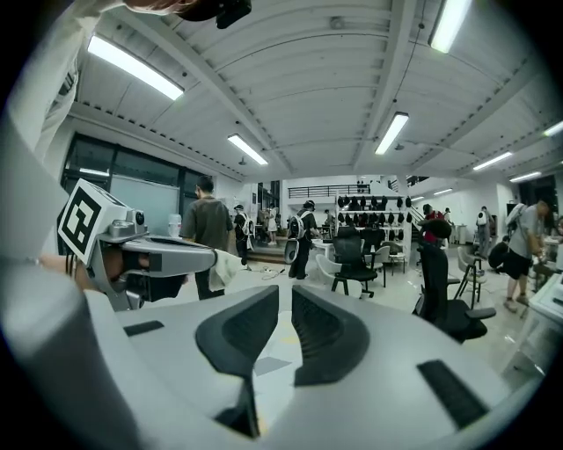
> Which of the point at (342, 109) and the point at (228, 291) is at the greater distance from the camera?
The point at (228, 291).
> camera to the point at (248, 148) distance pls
2.15 m.
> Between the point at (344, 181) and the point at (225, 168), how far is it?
4.27 m.
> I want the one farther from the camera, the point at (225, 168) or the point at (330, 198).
The point at (330, 198).
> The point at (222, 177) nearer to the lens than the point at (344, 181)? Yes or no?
Yes.
